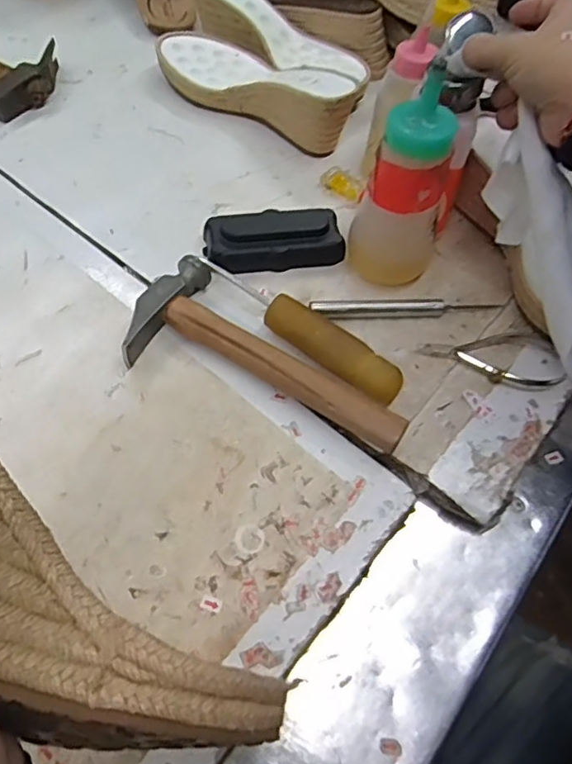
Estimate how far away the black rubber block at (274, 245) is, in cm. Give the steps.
Edges: (203, 249), (345, 243)
Real size ≈ 11.3 cm
Size in the image = √((345 - 203)² + (249 - 243)²) = 142 px
Focal length ≈ 580 px
Depth = focal length · real size / size in the image = 580 · 11.3 / 142 = 46.2 cm
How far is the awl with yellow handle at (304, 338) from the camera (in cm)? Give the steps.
Edges: (203, 259), (397, 395)
Real size ≈ 16.7 cm
Size in the image = √((397 - 203)² + (395 - 259)²) = 237 px
Depth = focal length · real size / size in the image = 580 · 16.7 / 237 = 40.9 cm
